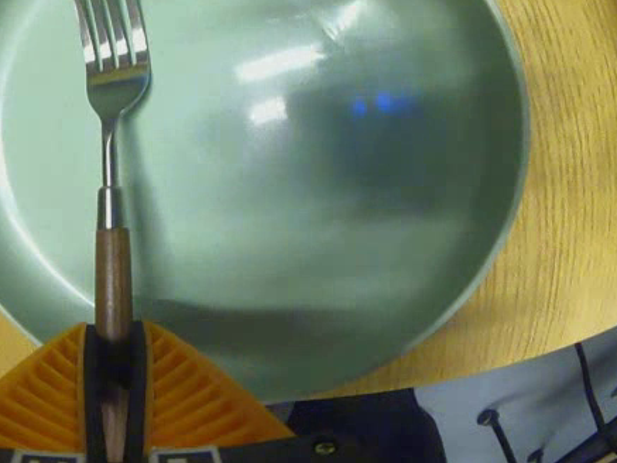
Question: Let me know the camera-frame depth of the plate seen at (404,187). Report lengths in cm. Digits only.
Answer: 14.3

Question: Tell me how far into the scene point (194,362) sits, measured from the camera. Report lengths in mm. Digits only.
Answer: 118

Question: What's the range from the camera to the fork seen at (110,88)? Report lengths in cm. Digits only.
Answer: 13.3

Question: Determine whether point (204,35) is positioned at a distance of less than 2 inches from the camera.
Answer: no

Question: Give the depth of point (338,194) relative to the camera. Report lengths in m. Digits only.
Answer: 0.148

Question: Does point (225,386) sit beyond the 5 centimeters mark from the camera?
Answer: yes

